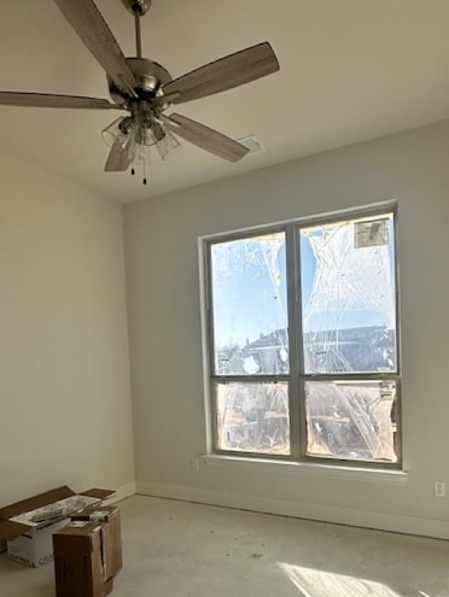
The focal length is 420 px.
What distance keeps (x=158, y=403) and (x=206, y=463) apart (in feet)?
2.56

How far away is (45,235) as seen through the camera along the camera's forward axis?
3694mm

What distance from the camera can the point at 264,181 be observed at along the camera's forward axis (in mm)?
3778

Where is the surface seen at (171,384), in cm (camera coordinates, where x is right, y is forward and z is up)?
(-50, 404, -85)

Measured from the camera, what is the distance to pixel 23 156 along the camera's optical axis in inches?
141

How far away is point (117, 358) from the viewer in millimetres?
4198

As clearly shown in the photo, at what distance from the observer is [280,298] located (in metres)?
3.66

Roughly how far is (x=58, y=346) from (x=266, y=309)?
1.79m

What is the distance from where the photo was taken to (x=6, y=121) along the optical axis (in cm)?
307

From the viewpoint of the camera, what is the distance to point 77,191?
13.3ft

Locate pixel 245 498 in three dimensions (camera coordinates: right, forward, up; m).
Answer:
(0.19, 3.48, -1.78)

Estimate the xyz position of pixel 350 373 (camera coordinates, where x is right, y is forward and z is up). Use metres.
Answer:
(1.00, 3.24, -0.61)

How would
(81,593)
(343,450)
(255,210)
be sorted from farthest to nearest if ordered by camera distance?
(255,210) > (343,450) > (81,593)

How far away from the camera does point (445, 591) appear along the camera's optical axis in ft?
6.65

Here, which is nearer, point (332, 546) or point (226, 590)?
point (226, 590)

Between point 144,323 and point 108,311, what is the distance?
355mm

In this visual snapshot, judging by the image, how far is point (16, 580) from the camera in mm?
2469

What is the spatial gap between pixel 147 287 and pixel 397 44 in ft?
9.09

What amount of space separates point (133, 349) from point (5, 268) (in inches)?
55.2

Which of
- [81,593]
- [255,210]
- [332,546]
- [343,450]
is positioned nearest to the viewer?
[81,593]

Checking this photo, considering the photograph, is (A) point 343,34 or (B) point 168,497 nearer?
(A) point 343,34

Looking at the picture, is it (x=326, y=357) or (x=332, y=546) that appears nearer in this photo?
(x=332, y=546)

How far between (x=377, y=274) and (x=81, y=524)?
105 inches
